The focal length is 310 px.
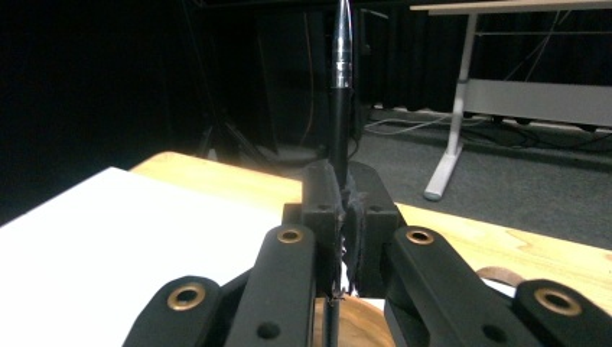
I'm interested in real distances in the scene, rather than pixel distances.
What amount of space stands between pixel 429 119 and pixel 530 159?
62.5 centimetres

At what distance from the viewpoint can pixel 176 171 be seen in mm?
506

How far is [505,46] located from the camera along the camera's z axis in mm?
1430

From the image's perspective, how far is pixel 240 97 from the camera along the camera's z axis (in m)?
1.440

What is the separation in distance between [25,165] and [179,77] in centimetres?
62.6

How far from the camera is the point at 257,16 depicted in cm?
120.6

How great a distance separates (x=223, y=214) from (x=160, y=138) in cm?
102.0

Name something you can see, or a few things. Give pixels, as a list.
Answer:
- black pen (342, 87)

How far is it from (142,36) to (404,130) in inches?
56.06

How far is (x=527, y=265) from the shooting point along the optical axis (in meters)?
0.294

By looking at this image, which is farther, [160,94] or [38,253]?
[160,94]

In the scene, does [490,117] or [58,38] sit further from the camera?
[490,117]

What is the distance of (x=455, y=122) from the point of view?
57.67 inches

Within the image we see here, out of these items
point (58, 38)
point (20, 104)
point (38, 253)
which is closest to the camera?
point (38, 253)

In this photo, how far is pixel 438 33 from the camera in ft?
5.861

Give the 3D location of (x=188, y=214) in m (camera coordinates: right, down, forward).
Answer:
(-0.142, 0.050, 0.380)

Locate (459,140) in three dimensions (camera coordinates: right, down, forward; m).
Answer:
(0.813, -0.169, 1.648)

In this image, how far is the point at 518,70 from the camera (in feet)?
4.804
